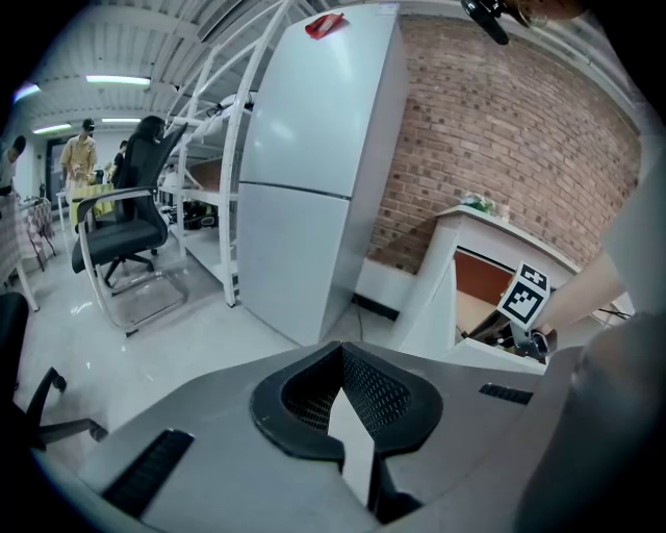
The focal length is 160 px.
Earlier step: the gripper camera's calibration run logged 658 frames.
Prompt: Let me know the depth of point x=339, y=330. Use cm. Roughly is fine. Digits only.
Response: 87

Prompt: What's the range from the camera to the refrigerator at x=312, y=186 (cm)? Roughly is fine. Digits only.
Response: 43

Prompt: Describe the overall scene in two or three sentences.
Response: This is an indoor room with a shiny pale floor, seen through a wide-angle camera above a dark gripper. A tall two-door fridge stands in the middle, with white metal shelving and office chairs to its left and a white cabinet to its right. A few people are in the background on the left, and an arm reaches in from the right.

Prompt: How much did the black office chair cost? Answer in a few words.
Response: Can't tell from the photo.

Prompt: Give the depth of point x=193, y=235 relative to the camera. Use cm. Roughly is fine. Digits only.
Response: 114

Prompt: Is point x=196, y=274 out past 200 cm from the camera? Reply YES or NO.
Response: NO.

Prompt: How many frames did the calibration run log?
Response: The calibration run logged 658 frames.

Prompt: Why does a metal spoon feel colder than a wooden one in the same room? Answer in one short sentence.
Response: Metal conducts heat away from your hand faster than wood does.

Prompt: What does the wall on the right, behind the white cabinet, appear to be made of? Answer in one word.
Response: Brick

